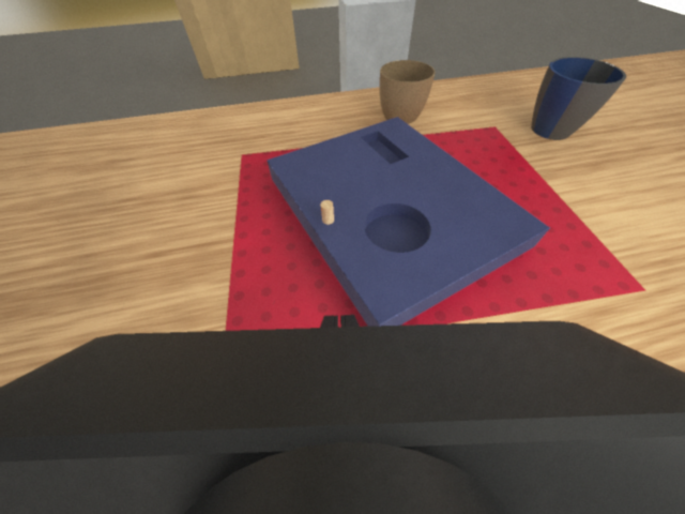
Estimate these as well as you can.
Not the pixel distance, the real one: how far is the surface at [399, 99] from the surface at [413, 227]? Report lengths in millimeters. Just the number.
186
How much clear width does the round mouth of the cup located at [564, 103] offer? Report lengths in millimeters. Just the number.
67
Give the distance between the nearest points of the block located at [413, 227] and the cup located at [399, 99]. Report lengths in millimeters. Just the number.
22
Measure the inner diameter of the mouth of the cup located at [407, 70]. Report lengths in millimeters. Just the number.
63
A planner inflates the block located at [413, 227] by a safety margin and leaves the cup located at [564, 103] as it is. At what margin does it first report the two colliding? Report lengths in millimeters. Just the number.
141
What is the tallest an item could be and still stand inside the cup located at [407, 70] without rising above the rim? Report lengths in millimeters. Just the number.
52
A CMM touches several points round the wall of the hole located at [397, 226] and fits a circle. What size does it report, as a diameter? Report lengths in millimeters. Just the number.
54
